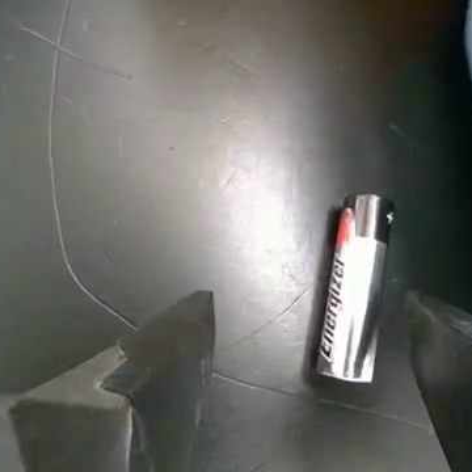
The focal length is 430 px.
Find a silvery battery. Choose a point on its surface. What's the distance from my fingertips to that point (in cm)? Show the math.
Where the fingertips would meet: pixel (305, 311), depth ≈ 10.9 cm
Silvery battery: pixel (352, 304), depth ≈ 11.7 cm
Forward = object depth - fingertip depth = 11.7 - 10.9 = 0.8 cm
Right of the fingertips ≈ 1.4 cm
Down from the fingertips ≈ 0.0 cm
Straight-line distance = √(forward² + right² + down²) = √(0.8² + 1.4² + 0.0²) = 1.6 cm
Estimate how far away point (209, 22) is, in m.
0.129
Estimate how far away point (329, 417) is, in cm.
11.8
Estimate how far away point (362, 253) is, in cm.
12.0
